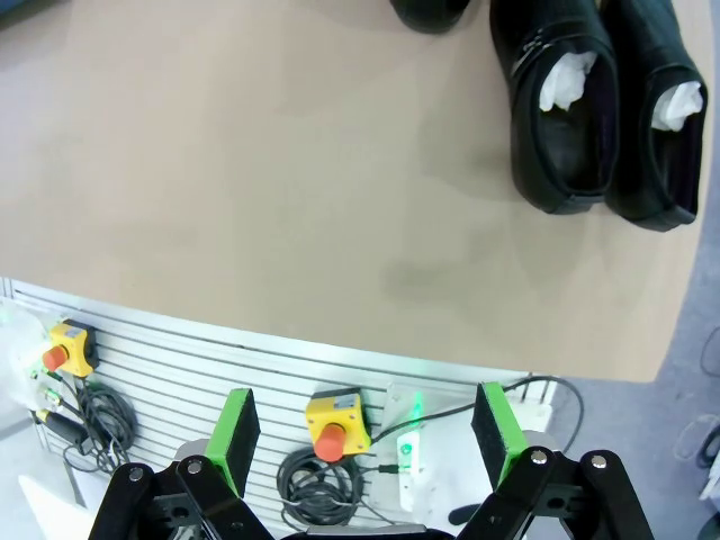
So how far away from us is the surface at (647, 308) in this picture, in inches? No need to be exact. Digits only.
14
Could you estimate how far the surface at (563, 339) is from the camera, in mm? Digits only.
368
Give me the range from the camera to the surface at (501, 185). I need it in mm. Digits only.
338
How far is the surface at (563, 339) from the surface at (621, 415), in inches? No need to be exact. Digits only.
53
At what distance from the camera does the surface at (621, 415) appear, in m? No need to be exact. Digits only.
1.31
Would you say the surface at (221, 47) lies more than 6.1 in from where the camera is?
yes
